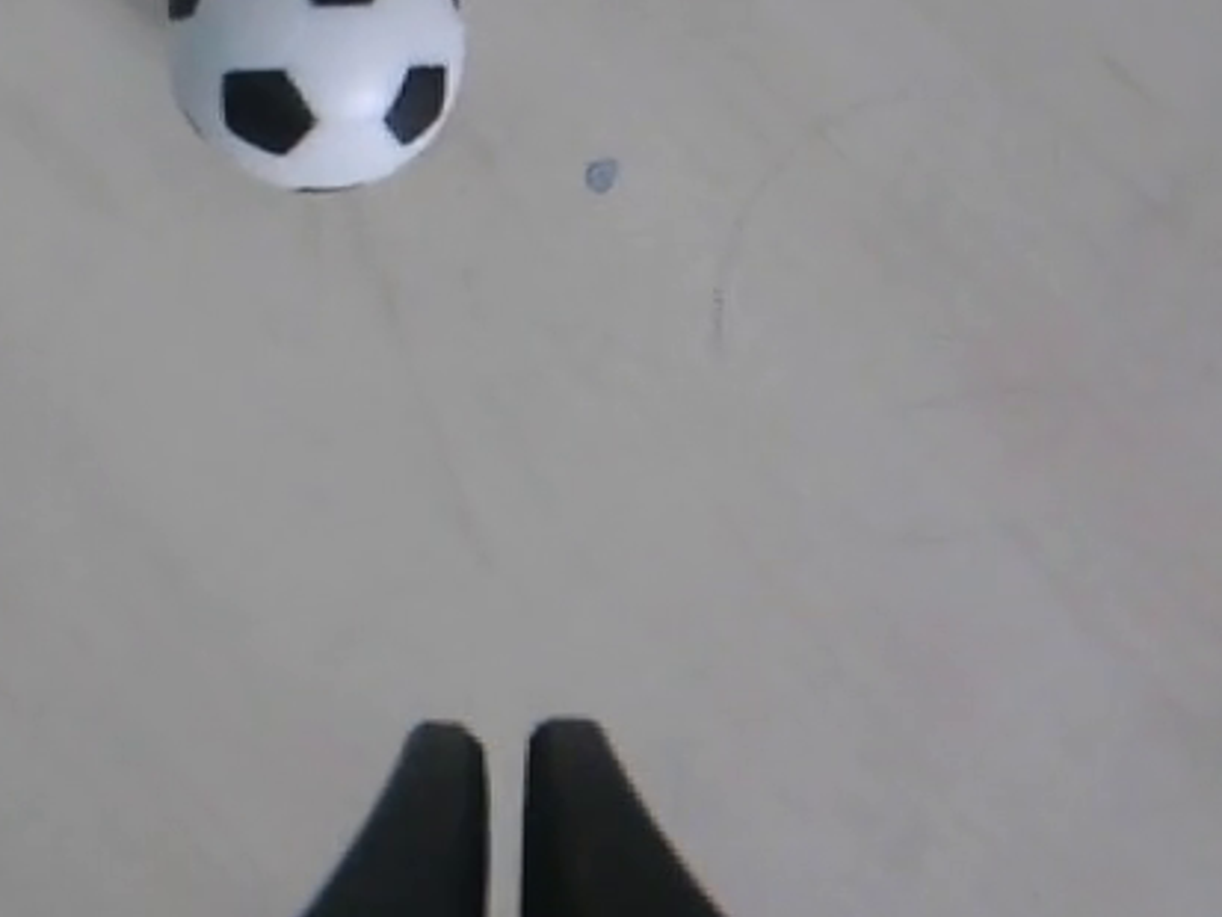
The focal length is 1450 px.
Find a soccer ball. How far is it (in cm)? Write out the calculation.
Location: (318, 63)
Edge pixels: (173, 38), (463, 38)
Apparent size = 463 - 173 = 290 px
Physical size: about 3.3 cm
Depth = focal length * physical size / apparent size = 1450 * 3.3 / 290 = 16.5 cm
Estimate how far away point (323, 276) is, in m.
0.193
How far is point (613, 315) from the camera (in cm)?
19.5
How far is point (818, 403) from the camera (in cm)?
19.7
